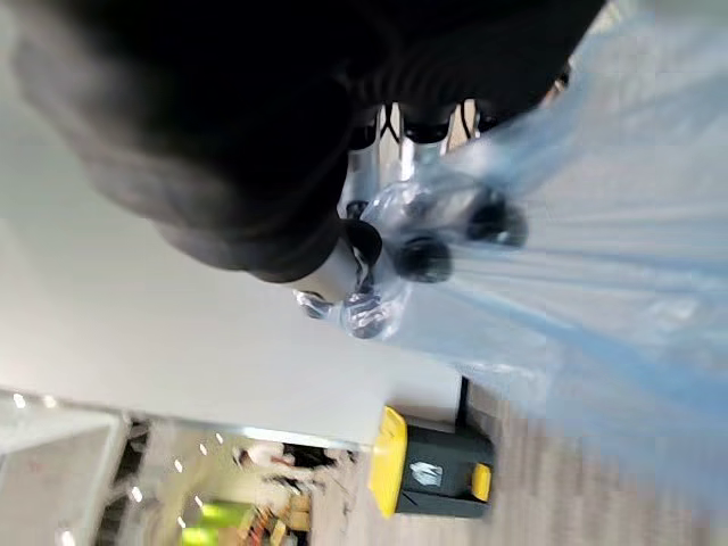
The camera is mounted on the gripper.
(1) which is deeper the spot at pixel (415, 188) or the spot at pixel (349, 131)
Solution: the spot at pixel (415, 188)
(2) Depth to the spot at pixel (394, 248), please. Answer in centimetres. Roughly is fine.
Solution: around 13 cm
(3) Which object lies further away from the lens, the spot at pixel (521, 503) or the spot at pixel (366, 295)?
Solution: the spot at pixel (521, 503)
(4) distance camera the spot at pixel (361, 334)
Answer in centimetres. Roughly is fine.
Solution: around 17 cm
